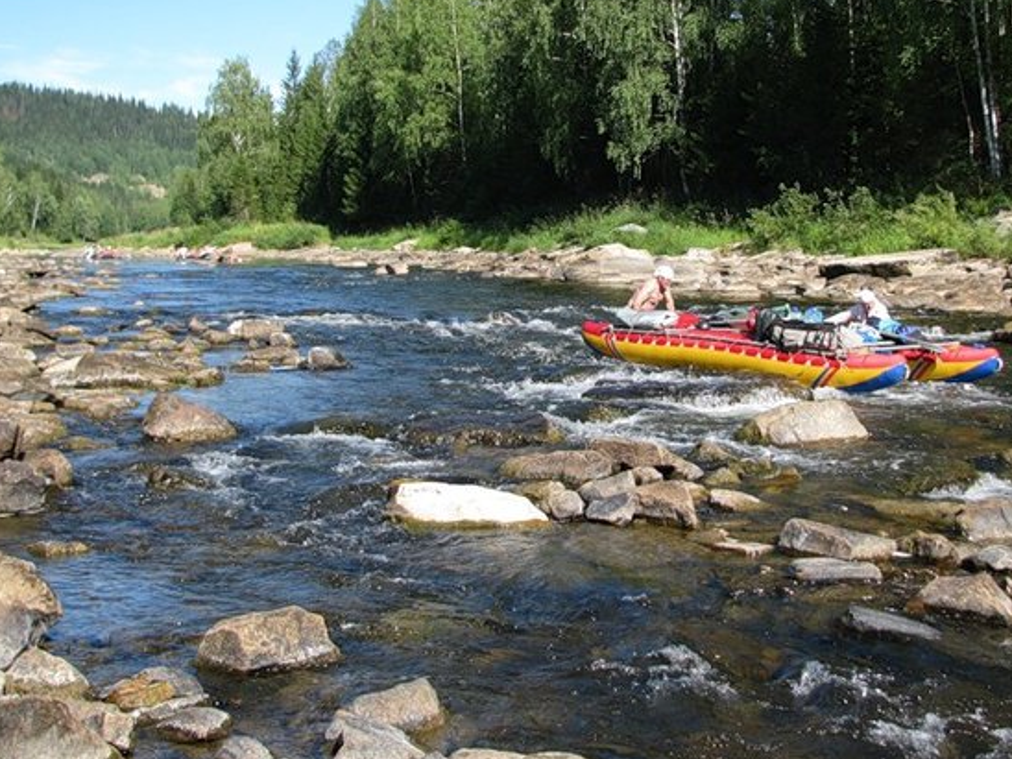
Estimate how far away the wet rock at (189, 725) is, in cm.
529.3
